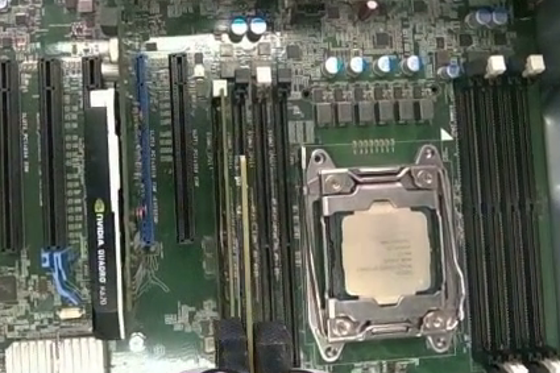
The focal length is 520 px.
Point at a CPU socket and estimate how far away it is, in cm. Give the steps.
Location: (384, 276)
Edges: (377, 168), (387, 338)
Size in the image = √((387 - 377)² + (338 - 168)²) = 170 px
Physical size ≈ 8.2 cm
Depth = focal length × physical size / size in the image = 520 × 8.2 / 170 = 25.1 cm
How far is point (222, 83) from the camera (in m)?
0.236
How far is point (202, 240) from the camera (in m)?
0.251
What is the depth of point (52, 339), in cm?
23.9
